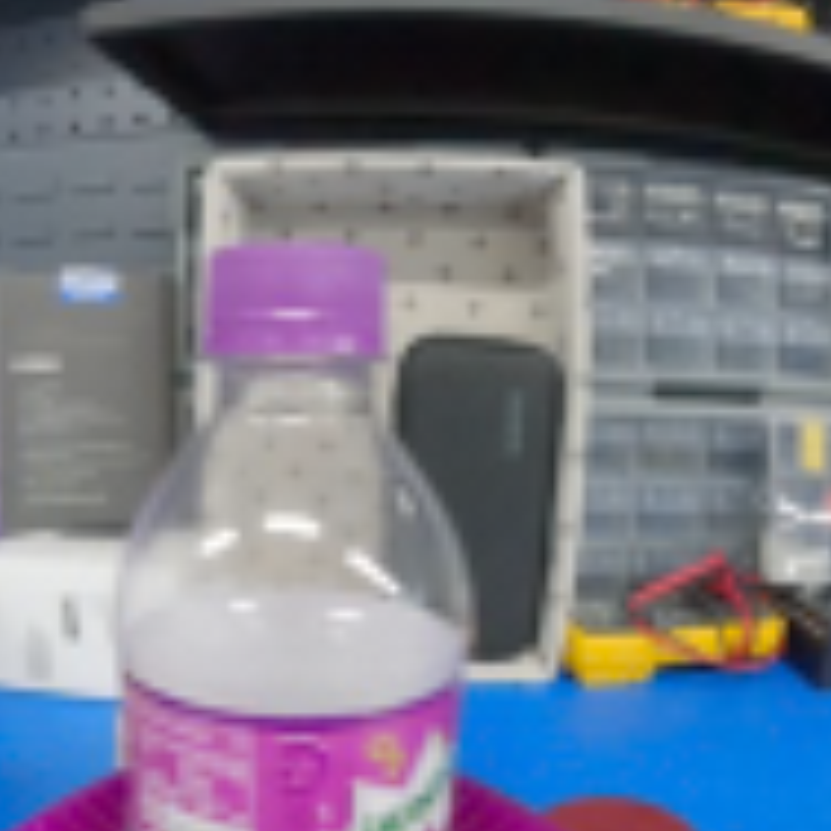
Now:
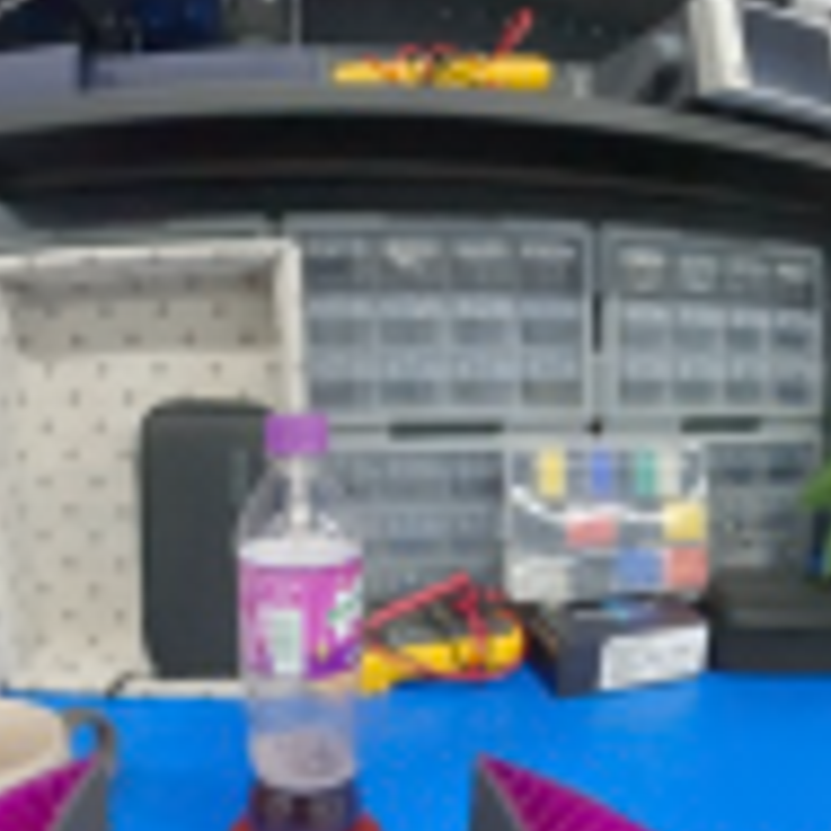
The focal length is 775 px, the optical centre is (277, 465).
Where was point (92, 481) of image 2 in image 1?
[335, 426]
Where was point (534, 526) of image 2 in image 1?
[798, 503]
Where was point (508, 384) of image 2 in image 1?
[766, 350]
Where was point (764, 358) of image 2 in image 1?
out of view
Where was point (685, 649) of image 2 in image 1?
out of view
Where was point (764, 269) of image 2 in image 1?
out of view
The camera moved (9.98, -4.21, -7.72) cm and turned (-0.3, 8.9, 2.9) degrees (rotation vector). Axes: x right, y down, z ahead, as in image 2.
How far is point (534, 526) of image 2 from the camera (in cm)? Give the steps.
Same point in image 1: (798, 503)
Lens distortion: too large to triangulate
Depth by eye ~ 62.3 cm
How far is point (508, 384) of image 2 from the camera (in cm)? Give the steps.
Same point in image 1: (766, 350)
Lens distortion: too large to triangulate
Depth by eye ~ 65.7 cm
